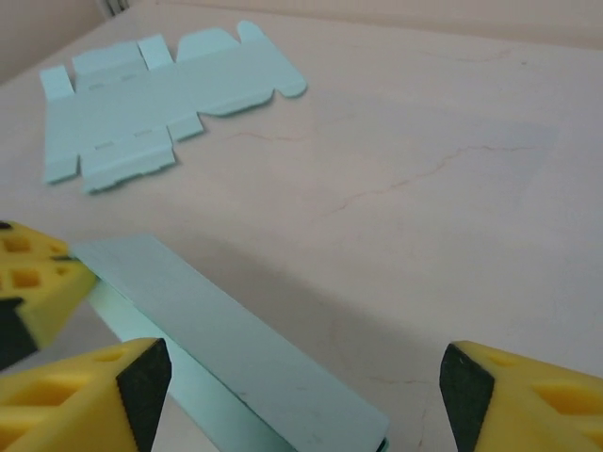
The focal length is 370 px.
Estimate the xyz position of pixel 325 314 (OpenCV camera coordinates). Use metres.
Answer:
(0.019, 0.065, 0.270)

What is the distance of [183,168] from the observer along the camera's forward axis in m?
0.386

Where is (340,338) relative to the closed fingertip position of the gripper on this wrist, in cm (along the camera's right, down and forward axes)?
(2.7, 4.5, 16.4)

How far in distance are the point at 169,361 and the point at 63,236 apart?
0.309m

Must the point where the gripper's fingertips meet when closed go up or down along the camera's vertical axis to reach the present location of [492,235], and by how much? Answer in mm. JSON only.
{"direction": "up", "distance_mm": 26}

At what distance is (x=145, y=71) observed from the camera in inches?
20.48

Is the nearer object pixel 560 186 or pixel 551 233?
pixel 551 233

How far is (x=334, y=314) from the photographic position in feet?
0.886

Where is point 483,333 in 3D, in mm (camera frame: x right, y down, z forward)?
(126, 74, 251)

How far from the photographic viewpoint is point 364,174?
355mm

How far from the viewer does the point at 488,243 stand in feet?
0.969

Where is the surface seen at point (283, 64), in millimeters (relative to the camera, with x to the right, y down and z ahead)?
(-22, -217, 496)

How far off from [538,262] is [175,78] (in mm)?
472

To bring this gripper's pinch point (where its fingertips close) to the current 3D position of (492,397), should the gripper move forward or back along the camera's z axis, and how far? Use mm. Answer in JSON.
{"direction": "back", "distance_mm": 23}

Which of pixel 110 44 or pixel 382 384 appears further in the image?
pixel 110 44

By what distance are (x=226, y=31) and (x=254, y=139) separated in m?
0.285

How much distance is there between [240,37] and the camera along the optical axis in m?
0.552

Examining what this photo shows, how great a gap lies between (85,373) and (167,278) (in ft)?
0.334

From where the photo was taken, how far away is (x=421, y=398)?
0.229 metres

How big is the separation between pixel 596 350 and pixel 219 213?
301mm

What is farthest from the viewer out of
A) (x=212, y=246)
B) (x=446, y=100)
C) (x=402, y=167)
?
(x=446, y=100)

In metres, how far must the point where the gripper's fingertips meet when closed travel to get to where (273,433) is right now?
0.037

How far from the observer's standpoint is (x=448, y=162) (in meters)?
0.356

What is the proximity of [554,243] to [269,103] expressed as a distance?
326mm

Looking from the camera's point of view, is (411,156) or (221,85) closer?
(411,156)

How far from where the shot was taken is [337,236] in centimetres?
31.3

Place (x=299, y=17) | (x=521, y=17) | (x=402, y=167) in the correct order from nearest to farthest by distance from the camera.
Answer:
(x=402, y=167)
(x=521, y=17)
(x=299, y=17)
